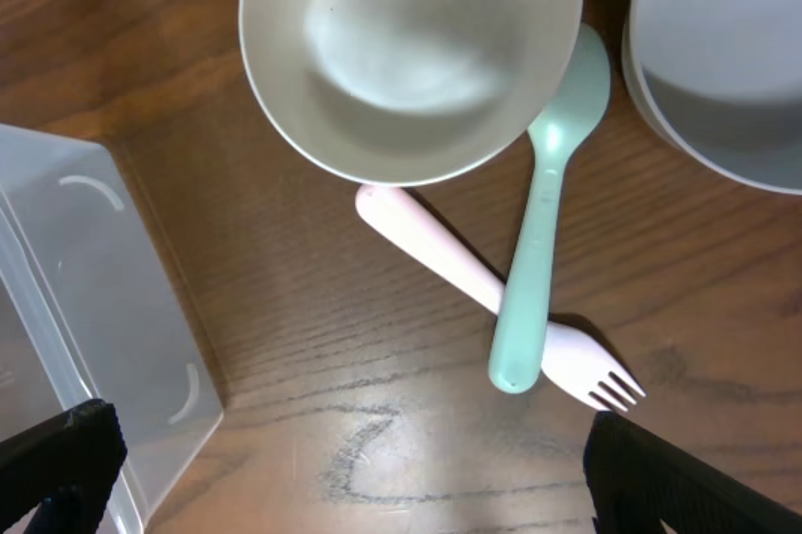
Would the centre of the photo get closer to the container at pixel column 29, row 323 if the container at pixel column 29, row 323 were nudged slightly rightward?
=> yes
To slide the container at pixel column 29, row 323 away from the centre of the photo, which side of it should I push, right or left?
=> right
